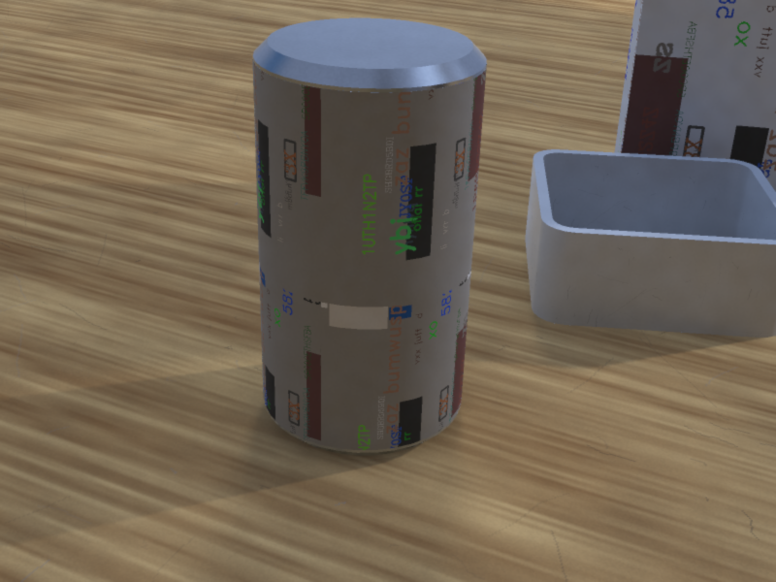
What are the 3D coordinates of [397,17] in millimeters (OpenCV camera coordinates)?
(8, -231, 861)

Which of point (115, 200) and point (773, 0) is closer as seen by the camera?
point (773, 0)

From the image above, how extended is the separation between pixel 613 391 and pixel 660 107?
6.52 inches

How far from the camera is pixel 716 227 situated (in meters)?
0.465

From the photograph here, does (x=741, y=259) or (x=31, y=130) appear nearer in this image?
(x=741, y=259)

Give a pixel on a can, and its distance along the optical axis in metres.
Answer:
[366,227], 0.277 metres

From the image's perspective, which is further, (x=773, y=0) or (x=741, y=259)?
(x=773, y=0)

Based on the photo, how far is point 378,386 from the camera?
30.1 cm

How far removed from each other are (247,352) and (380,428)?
0.081m

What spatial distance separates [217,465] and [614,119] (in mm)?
404

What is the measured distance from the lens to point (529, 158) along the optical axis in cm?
56.2

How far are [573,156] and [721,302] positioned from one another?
0.104 m

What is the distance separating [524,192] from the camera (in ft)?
1.697

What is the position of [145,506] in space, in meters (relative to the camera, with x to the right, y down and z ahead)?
(-0.070, 0.062, 0.293)

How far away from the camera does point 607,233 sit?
378 mm

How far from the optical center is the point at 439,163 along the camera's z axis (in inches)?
10.85

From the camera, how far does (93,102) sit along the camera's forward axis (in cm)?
62.9

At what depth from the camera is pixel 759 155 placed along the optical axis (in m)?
0.463
